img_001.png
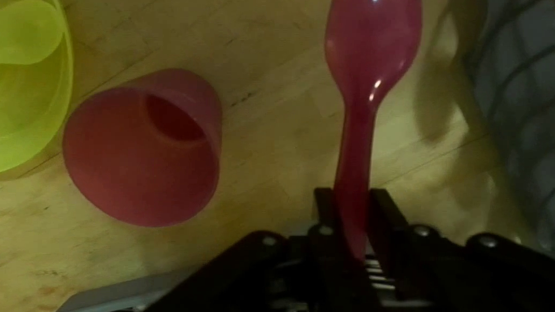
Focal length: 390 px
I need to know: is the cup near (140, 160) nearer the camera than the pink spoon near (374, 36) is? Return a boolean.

False

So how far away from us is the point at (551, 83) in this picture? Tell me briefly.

Around 23.5 centimetres.

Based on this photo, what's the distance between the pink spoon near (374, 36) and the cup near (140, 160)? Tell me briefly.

About 15.7 centimetres apart.

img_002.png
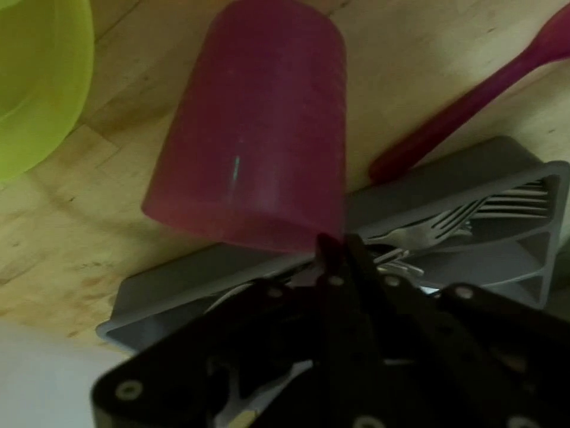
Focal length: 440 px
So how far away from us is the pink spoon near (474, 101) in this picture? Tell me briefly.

24.4 centimetres from the camera.

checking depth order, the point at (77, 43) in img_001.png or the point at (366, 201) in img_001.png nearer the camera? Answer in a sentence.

That would be the point at (366, 201) in img_001.png.

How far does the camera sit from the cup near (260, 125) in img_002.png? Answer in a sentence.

It's 14.7 centimetres away.

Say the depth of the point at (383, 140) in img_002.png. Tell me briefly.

Close to 25.9 centimetres.

